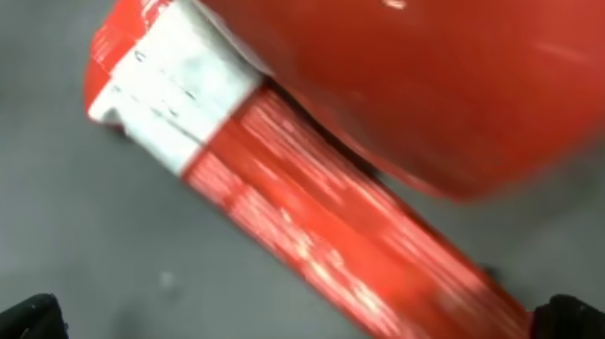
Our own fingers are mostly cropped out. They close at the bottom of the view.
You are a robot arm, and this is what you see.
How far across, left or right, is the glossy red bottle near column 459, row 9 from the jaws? 0.7 in right
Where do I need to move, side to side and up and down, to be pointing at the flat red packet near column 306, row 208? 0.0 in right; 0.6 in up
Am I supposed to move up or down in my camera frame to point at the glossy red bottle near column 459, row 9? up
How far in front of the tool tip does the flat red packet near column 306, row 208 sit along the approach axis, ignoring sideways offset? 0.6 in
